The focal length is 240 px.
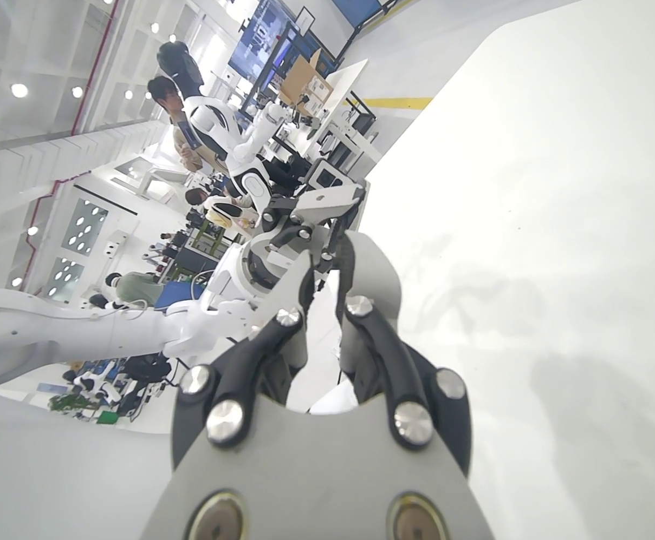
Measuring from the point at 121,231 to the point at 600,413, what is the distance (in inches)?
239.97

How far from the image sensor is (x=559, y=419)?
184 millimetres

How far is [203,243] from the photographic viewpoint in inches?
139.83

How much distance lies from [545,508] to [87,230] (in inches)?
247.28

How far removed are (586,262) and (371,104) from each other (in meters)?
2.903

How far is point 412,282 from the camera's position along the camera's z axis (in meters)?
0.354

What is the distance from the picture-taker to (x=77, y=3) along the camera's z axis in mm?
3047

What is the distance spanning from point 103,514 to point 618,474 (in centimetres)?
45.5

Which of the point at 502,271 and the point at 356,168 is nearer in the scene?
the point at 502,271

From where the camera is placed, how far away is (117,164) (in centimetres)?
458.3

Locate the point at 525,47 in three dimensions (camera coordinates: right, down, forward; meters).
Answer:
(0.308, -0.346, 0.333)

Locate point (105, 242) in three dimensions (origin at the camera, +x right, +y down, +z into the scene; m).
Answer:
(-4.089, -0.537, 4.620)

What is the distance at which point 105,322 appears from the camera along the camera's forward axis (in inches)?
18.51

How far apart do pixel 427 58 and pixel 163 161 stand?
4972 mm

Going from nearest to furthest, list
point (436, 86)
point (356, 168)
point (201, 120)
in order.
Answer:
point (201, 120), point (436, 86), point (356, 168)

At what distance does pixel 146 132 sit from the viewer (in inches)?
183.81

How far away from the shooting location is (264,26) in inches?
125.83

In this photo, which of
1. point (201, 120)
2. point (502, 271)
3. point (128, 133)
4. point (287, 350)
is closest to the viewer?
point (287, 350)

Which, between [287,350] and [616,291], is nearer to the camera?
[287,350]

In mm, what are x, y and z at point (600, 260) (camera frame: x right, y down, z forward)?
(234, -9, 196)

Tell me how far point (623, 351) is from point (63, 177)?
597.0cm

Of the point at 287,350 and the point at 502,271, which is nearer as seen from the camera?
the point at 287,350

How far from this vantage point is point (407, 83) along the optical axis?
1983 mm
